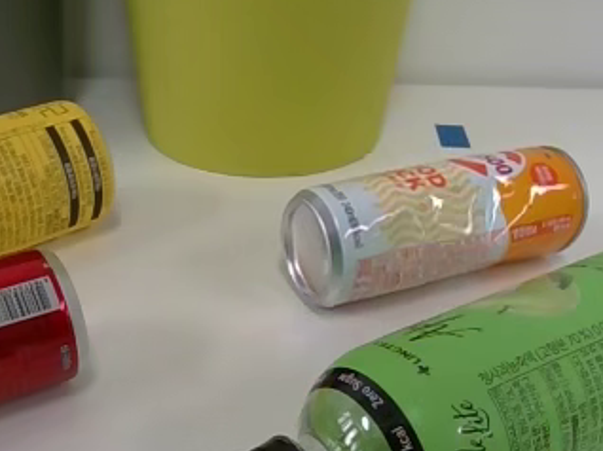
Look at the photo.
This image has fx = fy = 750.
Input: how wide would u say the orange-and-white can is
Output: 5.1 centimetres
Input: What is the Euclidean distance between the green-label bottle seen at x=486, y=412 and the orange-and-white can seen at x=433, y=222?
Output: 13.6 centimetres
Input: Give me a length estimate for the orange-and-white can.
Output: 14.1 centimetres
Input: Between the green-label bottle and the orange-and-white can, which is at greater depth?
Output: the orange-and-white can
